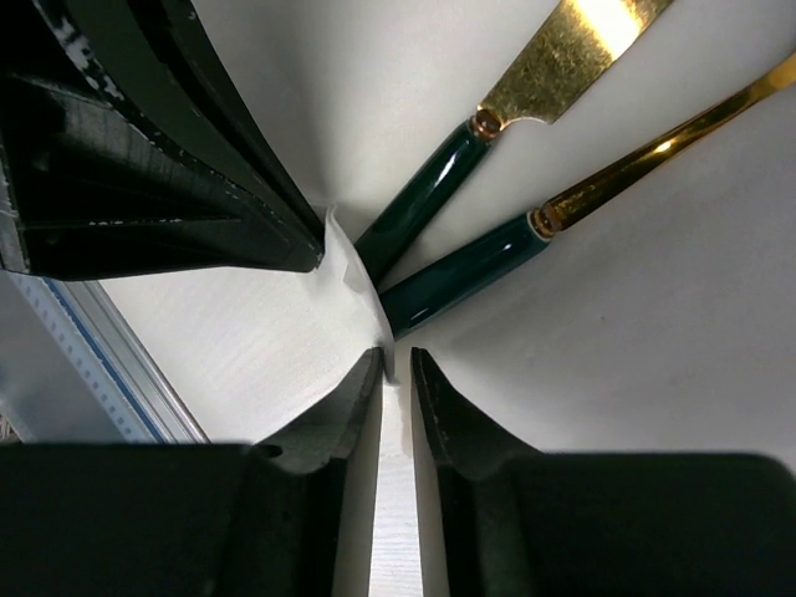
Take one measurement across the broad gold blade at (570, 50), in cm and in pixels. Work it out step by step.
Real size ≈ 1.6 cm
Edges: (542, 23), (599, 77)
Size in the image = √((599 - 542)² + (77 - 23)²) = 79 px
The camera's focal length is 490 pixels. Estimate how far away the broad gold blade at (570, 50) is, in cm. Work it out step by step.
Depth = focal length × real size / size in the image = 490 × 1.6 / 79 = 9.9 cm
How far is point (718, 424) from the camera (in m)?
0.117
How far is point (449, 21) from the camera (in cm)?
11.4
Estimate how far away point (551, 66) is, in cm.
10.2
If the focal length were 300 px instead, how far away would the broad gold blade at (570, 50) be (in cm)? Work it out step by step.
Depth = focal length × real size / size in the image = 300 × 1.6 / 79 = 6.1 cm
